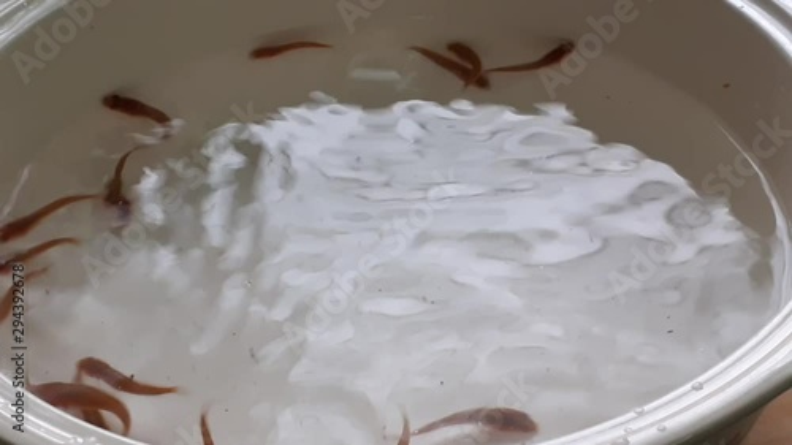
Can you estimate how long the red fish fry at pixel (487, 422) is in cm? Somewhere around 3.8 cm.
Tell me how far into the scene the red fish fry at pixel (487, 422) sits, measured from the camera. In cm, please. 50.5 cm.
